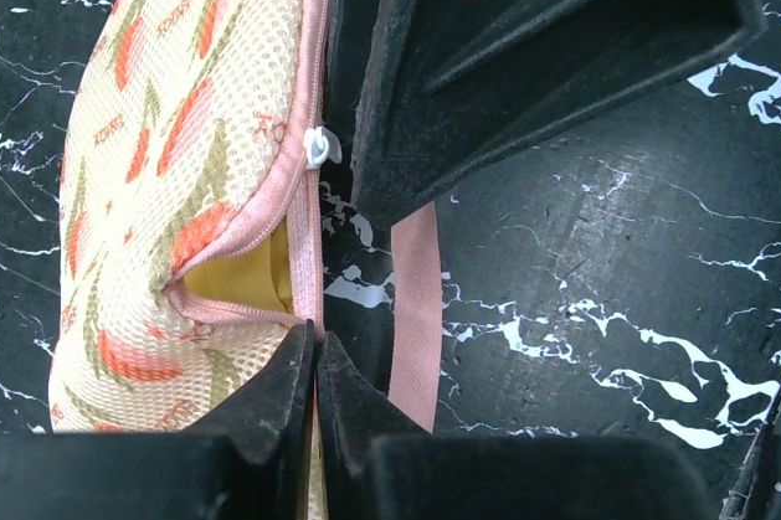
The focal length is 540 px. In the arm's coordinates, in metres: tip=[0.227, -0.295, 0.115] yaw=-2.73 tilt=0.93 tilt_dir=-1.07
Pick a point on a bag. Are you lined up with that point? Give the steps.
Bag: at (198, 140)
Going straight down, the gripper lands at: (349, 327)
Gap right in the picture ≈ -0.028 m
Gap up in the picture ≈ 0.054 m
Picture right, in the arm's axes = (cos(yaw), sin(yaw)) = (cos(-2.73), sin(-2.73)) = (-0.916, -0.400)
Picture up, in the arm's axes = (-sin(yaw), cos(yaw)) = (0.400, -0.916)
Move = gap right × picture right + gap up × picture up = -0.028 × (-0.916, -0.400) + 0.054 × (0.400, -0.916) = (0.047, -0.038) m
Target = tip + move = (0.227, -0.295) + (0.047, -0.038) = (0.274, -0.333) m
Distance to move = √(0.047² + (-0.038)²) = 0.060 m
Lined up (within 0.02 m)? 0.060 ≥ 0.02, so no
